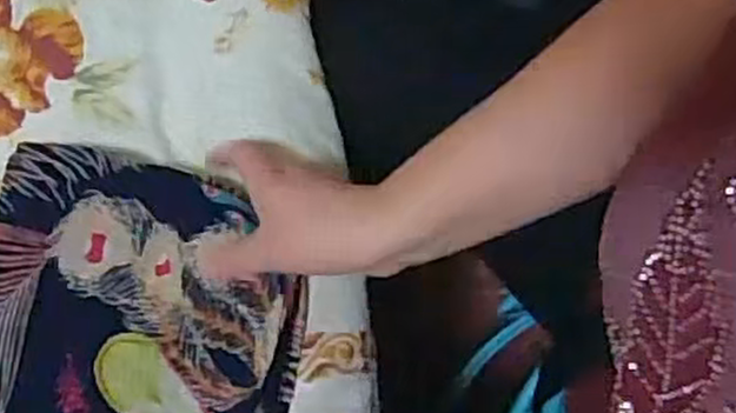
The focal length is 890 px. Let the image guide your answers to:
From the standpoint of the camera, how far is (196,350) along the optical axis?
0.496 meters

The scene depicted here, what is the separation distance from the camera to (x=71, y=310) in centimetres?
49.2

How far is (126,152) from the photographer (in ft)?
1.757

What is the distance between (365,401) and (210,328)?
0.331 ft

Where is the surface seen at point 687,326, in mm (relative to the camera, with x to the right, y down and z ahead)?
(95, 36, 291)

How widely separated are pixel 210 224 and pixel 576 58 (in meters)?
0.213

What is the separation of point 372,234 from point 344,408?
12.1 cm

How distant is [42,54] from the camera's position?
1.777ft

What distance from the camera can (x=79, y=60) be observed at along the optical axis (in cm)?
54.2

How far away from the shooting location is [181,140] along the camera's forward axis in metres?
0.543

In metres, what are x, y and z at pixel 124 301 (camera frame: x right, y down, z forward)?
(-0.141, 0.055, 0.497)

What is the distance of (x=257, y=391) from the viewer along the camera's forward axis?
1.627ft

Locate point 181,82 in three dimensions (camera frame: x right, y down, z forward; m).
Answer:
(-0.118, -0.078, 0.548)

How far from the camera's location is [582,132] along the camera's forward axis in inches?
16.65

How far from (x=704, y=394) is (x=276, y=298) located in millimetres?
265

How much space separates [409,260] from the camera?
1.522 feet
